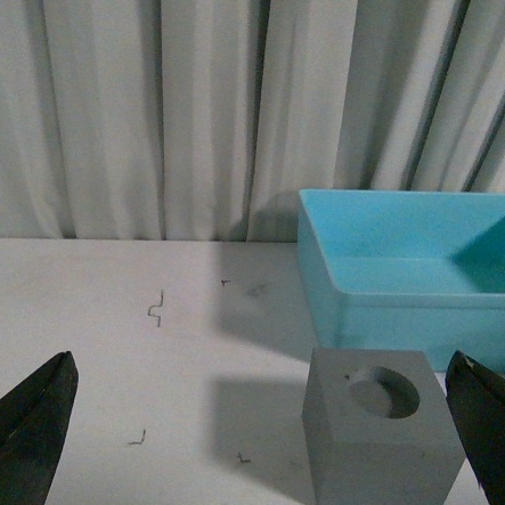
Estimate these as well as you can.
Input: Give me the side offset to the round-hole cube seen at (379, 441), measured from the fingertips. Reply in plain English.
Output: The lateral shift required before the jaws line up with the round-hole cube seen at (379, 441) is 3.9 in right.
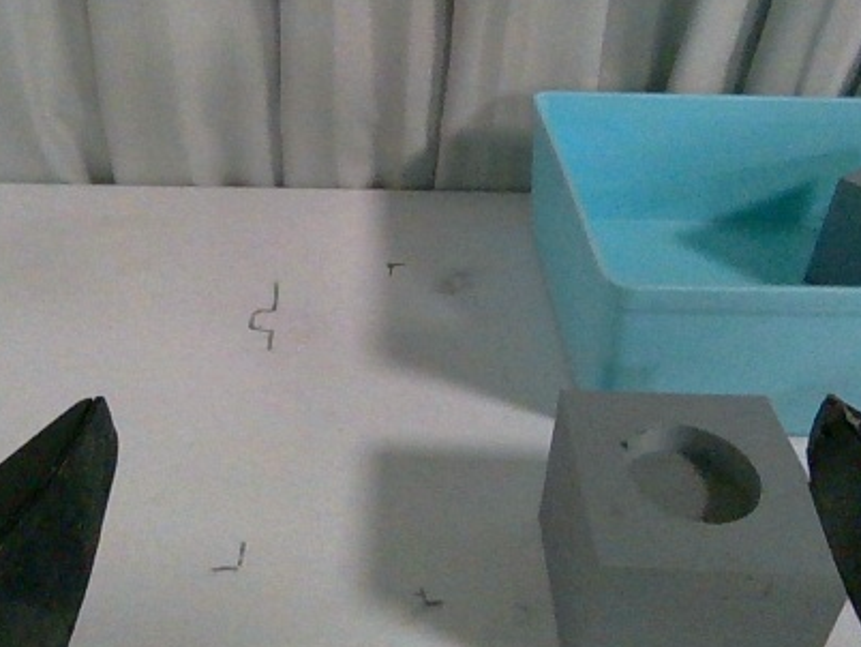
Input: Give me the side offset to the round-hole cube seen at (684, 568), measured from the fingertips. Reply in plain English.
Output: The lateral shift required before the jaws line up with the round-hole cube seen at (684, 568) is 3.9 in right.
